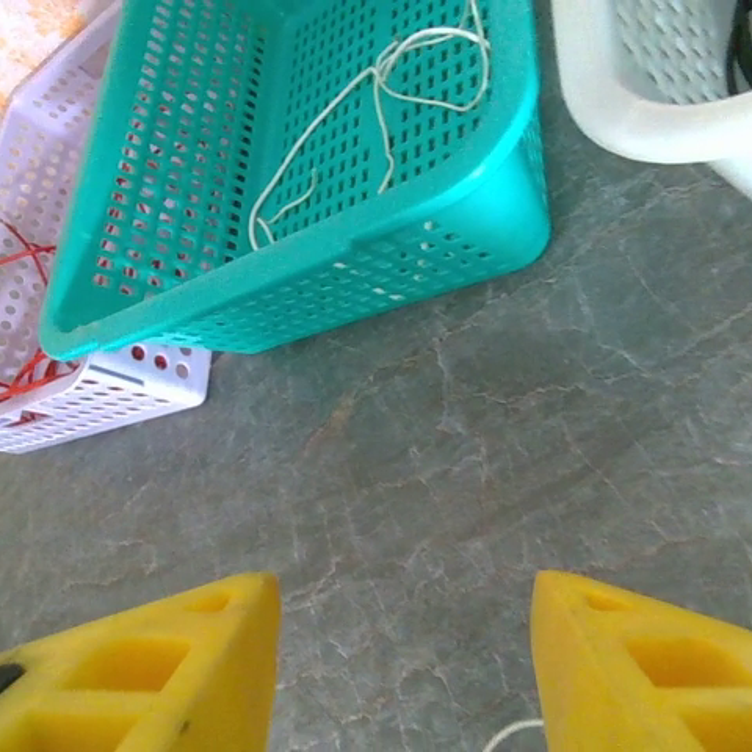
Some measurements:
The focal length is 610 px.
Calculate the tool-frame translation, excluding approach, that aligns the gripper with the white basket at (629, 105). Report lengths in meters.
right by 0.053 meters; up by 0.066 meters

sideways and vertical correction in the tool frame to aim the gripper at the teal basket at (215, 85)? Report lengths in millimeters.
left by 128 millimeters; up by 66 millimeters

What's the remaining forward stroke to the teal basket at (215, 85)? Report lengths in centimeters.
~38.4 centimeters

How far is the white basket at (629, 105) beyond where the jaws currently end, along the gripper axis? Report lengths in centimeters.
~8.8 centimeters

